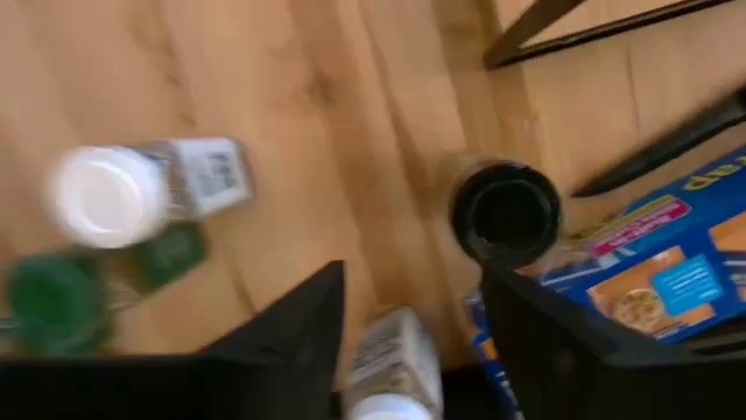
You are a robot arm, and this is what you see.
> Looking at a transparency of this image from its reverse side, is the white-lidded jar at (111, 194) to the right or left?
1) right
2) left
1) right
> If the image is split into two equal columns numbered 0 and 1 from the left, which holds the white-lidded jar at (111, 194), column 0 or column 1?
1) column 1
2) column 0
2) column 0
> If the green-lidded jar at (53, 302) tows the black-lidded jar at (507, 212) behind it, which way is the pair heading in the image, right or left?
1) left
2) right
1) left
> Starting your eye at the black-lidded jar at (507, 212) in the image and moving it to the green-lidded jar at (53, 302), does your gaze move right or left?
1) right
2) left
2) left
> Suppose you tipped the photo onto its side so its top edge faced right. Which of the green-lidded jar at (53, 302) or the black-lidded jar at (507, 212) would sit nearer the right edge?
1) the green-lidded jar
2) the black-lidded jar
2) the black-lidded jar
